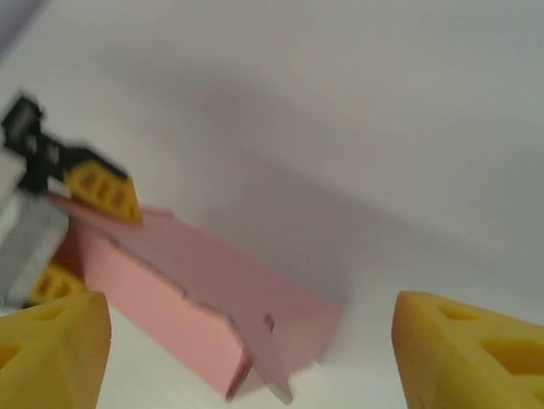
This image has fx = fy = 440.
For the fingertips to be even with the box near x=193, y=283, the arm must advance 9.8 cm.
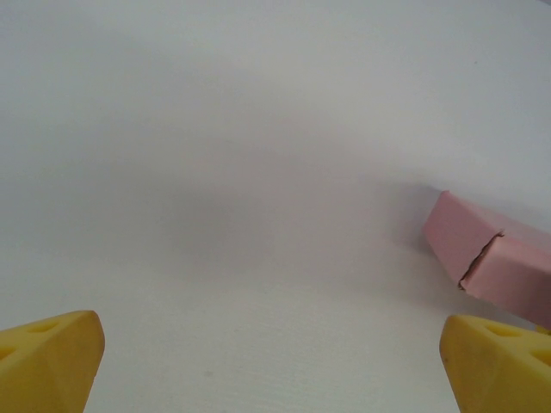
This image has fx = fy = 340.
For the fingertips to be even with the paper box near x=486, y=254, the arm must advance 9.6 cm.
